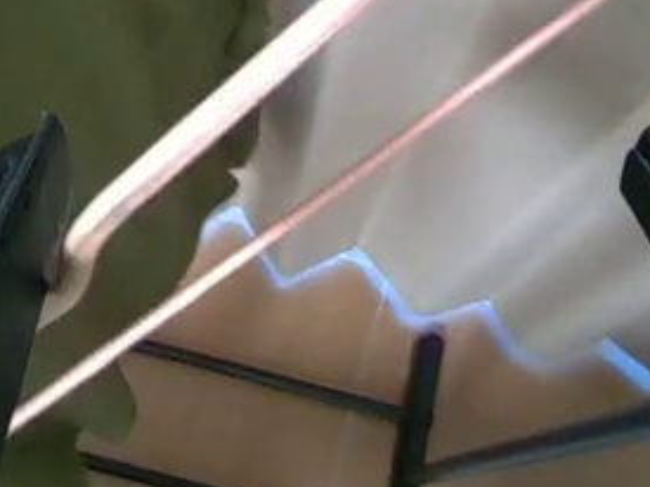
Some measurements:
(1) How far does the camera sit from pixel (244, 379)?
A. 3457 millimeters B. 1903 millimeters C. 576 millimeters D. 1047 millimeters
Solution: D
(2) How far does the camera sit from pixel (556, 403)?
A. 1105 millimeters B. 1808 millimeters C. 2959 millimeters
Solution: A
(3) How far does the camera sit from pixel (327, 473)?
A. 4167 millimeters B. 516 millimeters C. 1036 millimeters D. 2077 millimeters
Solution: C
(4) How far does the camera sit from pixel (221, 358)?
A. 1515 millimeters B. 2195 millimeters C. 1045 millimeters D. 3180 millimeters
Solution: C
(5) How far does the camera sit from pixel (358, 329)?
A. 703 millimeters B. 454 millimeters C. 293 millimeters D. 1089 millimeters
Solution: D
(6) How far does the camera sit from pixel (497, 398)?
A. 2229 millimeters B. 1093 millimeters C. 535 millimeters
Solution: B
